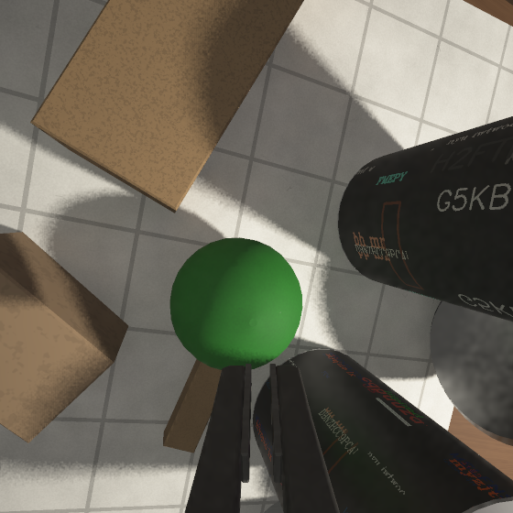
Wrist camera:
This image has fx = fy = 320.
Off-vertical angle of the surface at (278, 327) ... 67 deg
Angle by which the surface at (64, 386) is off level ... 0 deg
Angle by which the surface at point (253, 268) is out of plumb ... 52 deg
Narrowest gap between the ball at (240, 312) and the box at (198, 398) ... 7 mm
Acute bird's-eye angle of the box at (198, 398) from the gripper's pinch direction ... 64 deg
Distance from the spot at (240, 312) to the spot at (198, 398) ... 72 mm
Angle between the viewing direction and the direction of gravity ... 16 deg
